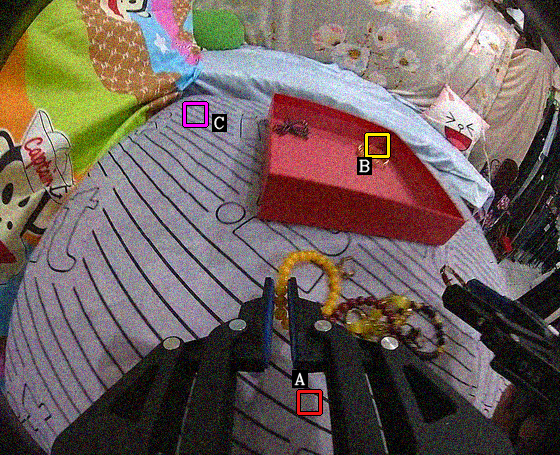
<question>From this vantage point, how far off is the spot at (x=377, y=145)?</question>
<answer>37.0 cm.</answer>
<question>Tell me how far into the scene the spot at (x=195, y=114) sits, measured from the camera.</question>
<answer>29.3 cm.</answer>
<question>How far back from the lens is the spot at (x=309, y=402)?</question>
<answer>9.9 cm.</answer>
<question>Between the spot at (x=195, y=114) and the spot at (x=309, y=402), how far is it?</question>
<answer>38.2 cm.</answer>
